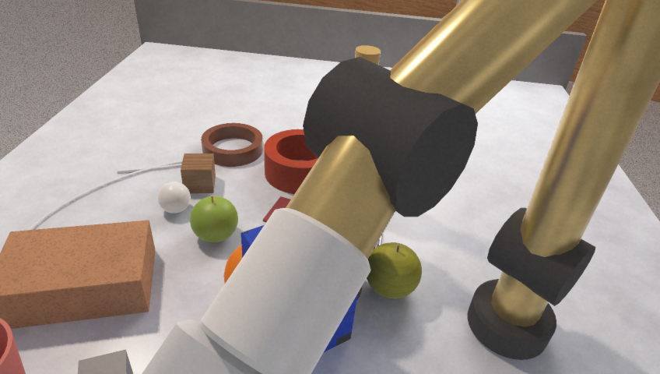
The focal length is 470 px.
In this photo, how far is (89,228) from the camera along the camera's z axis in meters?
0.541

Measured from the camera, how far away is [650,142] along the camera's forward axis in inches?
88.95

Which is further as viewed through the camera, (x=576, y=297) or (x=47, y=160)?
(x=47, y=160)

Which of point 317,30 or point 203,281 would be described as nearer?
point 203,281

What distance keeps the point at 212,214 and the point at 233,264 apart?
10.3 centimetres

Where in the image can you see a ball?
[173, 197]

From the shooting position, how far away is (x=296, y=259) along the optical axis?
217 millimetres

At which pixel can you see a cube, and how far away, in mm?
(198, 172), 666 mm

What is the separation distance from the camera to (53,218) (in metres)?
0.624

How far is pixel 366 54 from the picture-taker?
54.9cm

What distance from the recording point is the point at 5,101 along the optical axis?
84.32 inches

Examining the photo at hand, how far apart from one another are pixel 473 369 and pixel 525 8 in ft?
1.237

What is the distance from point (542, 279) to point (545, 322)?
9.3 centimetres

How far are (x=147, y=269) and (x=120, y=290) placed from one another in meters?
0.044

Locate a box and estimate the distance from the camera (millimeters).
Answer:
(75, 273), 487 millimeters

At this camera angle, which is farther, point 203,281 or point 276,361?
point 203,281

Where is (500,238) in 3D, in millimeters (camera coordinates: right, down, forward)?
(165, 50, 457)

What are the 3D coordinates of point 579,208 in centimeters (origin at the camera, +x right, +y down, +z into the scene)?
(20.8, 1.8, 39.1)

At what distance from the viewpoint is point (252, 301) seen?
0.696 ft

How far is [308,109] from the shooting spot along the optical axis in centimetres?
26.6
